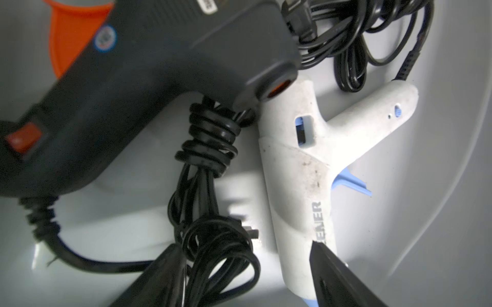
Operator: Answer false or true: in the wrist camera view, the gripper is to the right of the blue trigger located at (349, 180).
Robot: false
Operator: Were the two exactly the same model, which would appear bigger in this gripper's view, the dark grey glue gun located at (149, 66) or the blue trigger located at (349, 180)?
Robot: the dark grey glue gun
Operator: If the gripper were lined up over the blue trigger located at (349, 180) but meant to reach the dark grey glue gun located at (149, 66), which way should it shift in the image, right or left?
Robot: left
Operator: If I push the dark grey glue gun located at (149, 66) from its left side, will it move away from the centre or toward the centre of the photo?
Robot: toward the centre
